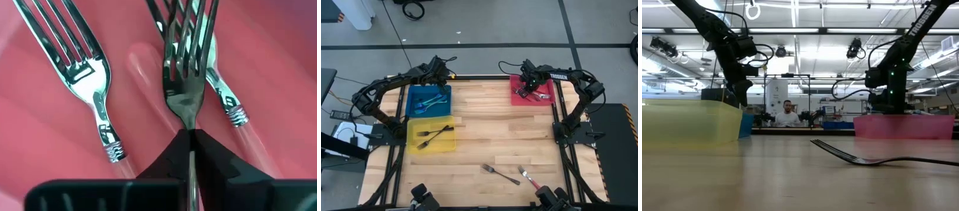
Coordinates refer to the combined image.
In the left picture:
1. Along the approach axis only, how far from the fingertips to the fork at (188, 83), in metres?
0.006 metres.
